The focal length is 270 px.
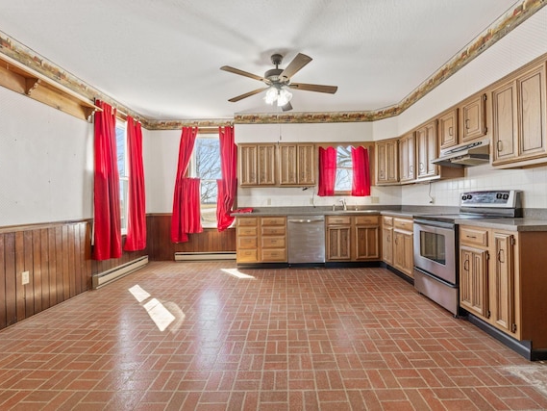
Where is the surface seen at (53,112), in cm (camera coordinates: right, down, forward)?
(-256, -109, 333)

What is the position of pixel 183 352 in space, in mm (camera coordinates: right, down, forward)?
(-687, 1127, 2138)

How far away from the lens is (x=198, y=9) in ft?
7.83

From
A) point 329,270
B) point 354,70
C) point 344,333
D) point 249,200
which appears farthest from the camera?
point 249,200

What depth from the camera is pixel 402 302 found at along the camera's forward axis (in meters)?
3.01

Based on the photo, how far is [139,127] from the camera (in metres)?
5.01

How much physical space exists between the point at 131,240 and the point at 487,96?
510 cm

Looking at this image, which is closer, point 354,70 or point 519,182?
point 519,182

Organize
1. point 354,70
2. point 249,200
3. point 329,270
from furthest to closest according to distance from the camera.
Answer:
1. point 249,200
2. point 329,270
3. point 354,70

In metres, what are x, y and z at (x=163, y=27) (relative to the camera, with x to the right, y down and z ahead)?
(-1.03, -1.68, 2.65)

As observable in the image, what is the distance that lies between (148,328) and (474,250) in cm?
300

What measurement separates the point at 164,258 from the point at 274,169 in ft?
9.05

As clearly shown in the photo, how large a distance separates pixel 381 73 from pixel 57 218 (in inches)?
173

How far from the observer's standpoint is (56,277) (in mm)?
3277

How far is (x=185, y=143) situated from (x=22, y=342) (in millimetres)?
3796

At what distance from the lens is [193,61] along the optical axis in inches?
128

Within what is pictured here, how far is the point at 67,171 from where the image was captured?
3530 mm

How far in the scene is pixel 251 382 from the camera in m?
1.76

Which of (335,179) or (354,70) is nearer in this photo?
(354,70)

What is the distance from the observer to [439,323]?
2.47 metres

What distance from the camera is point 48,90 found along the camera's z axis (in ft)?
10.7

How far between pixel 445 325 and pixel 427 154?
2262 mm

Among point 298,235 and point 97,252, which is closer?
point 97,252
